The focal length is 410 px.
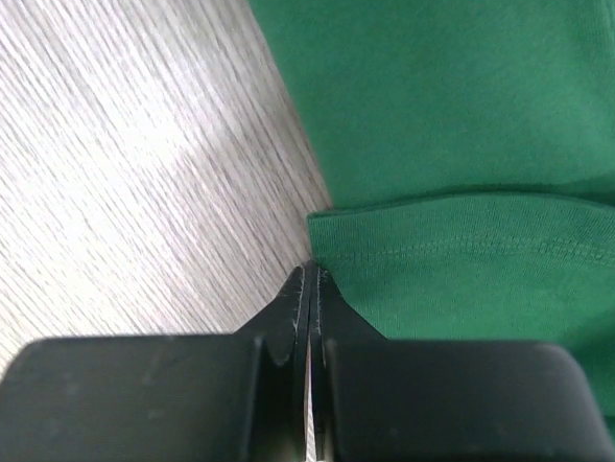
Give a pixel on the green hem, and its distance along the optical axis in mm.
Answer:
(475, 269), 144 mm

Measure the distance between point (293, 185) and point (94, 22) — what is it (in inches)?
2.93

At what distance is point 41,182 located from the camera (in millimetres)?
129

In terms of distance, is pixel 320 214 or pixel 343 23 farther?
pixel 320 214

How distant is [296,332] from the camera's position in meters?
0.086

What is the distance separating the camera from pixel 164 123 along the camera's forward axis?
127 mm

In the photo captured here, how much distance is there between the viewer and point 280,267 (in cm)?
15.1

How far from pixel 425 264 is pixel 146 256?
9.7 centimetres

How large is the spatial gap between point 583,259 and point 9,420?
160mm

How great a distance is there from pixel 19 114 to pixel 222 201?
64 mm

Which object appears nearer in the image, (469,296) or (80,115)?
(80,115)

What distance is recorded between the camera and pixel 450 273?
145 mm

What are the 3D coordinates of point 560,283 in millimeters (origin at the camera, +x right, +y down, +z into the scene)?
(93, 19, 146)

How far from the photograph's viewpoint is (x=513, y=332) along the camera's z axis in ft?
0.518

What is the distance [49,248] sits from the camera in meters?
0.138

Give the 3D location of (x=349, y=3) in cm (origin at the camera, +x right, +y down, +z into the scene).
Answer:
(1.1, -6.2, 11.0)

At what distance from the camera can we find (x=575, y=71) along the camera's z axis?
0.117 m
